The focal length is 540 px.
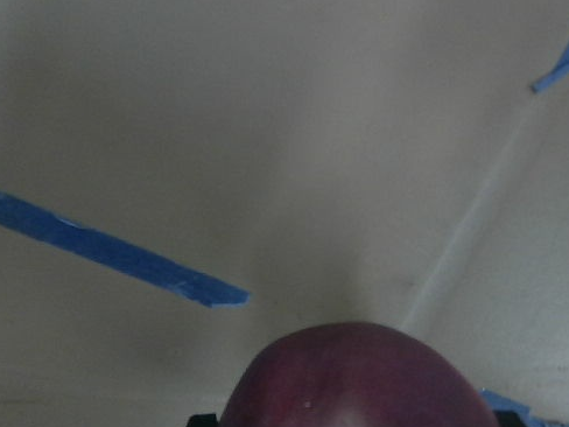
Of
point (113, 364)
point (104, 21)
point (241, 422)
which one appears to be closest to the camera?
point (241, 422)

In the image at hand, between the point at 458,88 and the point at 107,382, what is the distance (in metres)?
0.146

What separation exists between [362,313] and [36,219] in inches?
4.15

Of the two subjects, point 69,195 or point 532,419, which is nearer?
point 69,195

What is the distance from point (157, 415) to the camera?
7.25 inches

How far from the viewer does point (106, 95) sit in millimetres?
158

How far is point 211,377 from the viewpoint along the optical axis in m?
0.181

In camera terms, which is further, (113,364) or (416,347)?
(113,364)

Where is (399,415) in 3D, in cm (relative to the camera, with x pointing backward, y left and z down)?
(-12.4, -2.7, 4.8)

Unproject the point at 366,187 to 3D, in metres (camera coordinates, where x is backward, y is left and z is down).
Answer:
(-0.167, -0.025, -0.008)

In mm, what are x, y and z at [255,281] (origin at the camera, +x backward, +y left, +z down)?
(-173, 9, 22)

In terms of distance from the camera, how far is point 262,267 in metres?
0.172

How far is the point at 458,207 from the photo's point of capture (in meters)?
0.169

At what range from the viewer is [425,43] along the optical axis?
0.156 m

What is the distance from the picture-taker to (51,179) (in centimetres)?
16.3

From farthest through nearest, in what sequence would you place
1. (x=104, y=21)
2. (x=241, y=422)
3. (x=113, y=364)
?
(x=113, y=364)
(x=104, y=21)
(x=241, y=422)

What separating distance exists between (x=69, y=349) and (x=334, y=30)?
0.424ft

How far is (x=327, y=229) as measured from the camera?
169 mm

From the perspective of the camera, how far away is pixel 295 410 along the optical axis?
0.420ft

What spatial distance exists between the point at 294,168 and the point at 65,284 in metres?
0.080

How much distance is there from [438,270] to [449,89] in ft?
0.187

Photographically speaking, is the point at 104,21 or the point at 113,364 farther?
the point at 113,364

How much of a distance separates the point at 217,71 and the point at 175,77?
1.2 cm
